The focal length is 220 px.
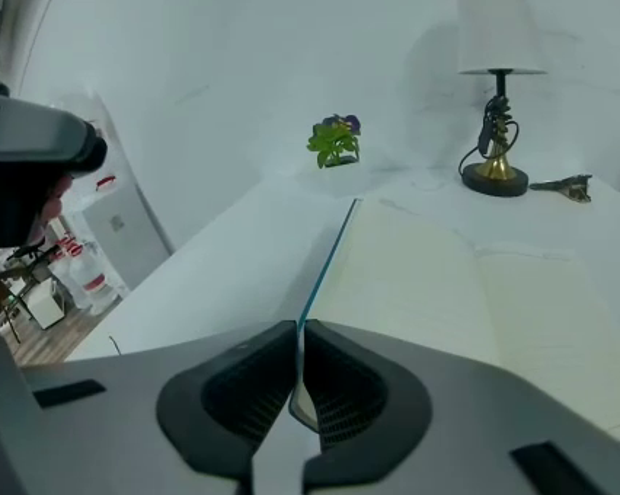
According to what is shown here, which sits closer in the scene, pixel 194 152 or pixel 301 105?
pixel 301 105

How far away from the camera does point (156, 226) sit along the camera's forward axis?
996 mm

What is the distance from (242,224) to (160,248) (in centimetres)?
90.1

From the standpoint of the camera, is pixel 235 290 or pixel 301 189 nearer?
pixel 235 290

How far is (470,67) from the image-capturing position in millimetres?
226

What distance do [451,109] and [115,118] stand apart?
122.8 cm

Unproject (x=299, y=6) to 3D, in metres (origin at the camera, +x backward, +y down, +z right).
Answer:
(-0.317, -0.533, -0.022)

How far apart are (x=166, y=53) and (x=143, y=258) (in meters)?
0.916

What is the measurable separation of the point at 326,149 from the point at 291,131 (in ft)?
0.647

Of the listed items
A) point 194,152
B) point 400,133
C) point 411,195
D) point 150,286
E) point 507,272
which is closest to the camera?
point 507,272

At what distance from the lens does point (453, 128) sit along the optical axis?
0.398 m

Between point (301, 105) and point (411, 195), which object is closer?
point (411, 195)

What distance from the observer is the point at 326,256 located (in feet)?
1.003

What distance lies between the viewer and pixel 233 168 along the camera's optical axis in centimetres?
63.8

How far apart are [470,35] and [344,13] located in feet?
0.905

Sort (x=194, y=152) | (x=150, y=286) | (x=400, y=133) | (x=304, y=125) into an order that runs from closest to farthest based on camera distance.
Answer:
(x=150, y=286) < (x=400, y=133) < (x=304, y=125) < (x=194, y=152)

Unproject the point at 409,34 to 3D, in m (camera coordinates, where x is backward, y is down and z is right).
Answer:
(-0.303, -0.429, 0.213)

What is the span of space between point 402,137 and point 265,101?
35.8cm

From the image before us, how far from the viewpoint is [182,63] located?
0.462 metres

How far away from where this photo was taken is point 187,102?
540mm

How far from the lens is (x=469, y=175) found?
35.9 centimetres

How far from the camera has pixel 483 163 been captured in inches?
13.65

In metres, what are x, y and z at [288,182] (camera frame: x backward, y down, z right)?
(-0.552, -0.168, -0.055)
